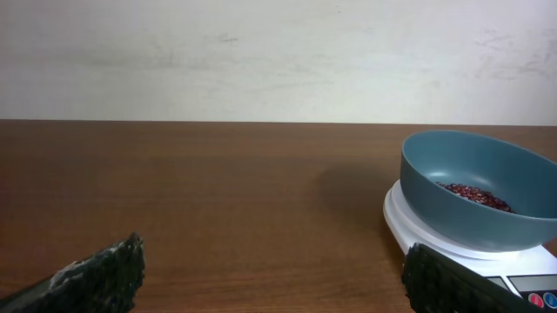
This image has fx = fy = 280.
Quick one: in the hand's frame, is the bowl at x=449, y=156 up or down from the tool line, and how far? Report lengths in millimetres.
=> You'd move 92 millimetres down.
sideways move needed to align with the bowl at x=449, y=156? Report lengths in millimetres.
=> It's 226 millimetres right.
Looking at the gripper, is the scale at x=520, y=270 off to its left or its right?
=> Confirmed: right.
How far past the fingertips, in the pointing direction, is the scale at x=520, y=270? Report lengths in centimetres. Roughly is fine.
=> Close to 13 centimetres.
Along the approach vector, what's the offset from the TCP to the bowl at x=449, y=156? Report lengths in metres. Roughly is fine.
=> That'd be 0.26 metres.
